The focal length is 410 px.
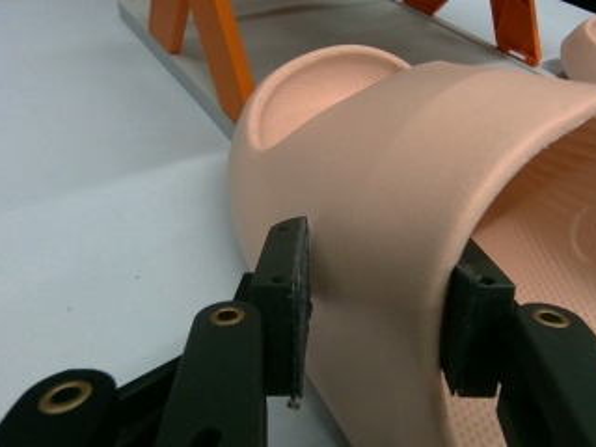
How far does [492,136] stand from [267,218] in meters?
0.063

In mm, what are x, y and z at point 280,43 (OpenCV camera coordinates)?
(-12, -128, 288)

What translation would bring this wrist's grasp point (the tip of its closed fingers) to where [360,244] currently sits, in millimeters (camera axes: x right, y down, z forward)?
(-5, -3, -30)

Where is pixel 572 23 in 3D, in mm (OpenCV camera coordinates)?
(301, -220, 419)

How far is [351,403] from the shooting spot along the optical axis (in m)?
0.090

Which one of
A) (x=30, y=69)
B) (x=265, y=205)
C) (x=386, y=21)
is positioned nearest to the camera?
(x=265, y=205)

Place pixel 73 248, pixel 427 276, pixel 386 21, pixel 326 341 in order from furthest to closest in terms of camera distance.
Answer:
pixel 386 21
pixel 73 248
pixel 326 341
pixel 427 276

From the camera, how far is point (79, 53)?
27.1 centimetres

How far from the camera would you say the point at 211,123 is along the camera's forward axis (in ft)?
0.734

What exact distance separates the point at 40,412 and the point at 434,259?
61 millimetres

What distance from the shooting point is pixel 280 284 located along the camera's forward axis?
0.068 metres

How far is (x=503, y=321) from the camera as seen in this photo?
0.216 ft

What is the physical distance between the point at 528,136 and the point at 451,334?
0.128ft

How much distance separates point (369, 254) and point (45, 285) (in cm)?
12.4

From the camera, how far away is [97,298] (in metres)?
0.145

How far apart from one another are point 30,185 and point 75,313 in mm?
75

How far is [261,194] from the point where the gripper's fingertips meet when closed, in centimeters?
3.4

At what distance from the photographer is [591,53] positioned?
280 mm

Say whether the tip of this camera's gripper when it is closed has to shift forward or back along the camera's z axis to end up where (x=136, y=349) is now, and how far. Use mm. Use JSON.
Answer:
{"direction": "forward", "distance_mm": 21}

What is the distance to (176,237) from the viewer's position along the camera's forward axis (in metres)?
0.167

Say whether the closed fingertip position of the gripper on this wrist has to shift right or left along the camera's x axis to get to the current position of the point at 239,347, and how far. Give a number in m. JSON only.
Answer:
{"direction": "left", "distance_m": 0.027}

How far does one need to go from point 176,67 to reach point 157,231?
0.127 metres

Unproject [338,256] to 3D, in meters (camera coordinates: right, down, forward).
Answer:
(0.009, 0.007, 0.087)

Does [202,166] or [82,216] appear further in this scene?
[202,166]

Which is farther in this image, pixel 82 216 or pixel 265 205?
pixel 82 216

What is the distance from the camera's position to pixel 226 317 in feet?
0.224

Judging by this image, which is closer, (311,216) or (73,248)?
(311,216)
